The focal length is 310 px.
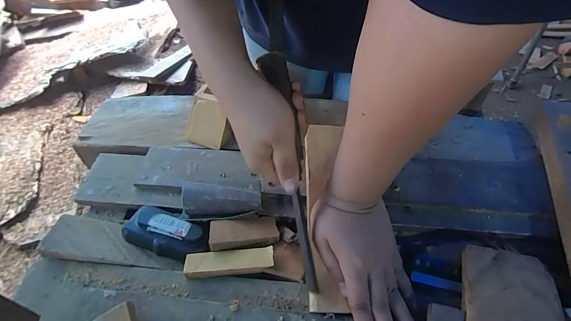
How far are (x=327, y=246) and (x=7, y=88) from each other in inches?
64.77

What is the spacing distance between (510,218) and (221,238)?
0.34 meters

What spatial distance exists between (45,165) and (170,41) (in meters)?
0.98

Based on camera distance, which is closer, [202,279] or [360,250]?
[360,250]

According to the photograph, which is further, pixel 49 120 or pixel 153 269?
pixel 49 120

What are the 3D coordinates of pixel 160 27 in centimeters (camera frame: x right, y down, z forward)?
(-76.6, -81.8, 187.9)

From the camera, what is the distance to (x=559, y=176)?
0.37 meters

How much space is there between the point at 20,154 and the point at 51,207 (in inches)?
10.49

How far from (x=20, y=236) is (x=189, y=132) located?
3.460 feet

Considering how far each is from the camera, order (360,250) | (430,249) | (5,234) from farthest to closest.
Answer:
(5,234)
(430,249)
(360,250)

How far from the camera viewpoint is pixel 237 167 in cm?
41.0

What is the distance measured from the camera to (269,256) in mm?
337

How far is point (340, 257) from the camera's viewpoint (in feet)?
0.95

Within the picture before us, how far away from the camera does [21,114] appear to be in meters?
1.30

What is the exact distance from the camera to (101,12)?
191.2 centimetres

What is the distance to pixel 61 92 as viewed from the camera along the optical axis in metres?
1.46

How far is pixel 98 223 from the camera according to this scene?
0.38m

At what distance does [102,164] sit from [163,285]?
20.9cm

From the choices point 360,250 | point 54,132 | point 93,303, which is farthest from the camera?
point 54,132

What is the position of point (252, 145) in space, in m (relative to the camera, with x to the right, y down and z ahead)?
(-0.031, -0.014, 0.290)

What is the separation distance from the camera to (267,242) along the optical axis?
36.0 centimetres

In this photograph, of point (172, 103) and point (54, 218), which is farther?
point (54, 218)

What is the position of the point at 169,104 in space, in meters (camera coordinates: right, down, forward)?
(-0.194, -0.095, 0.513)
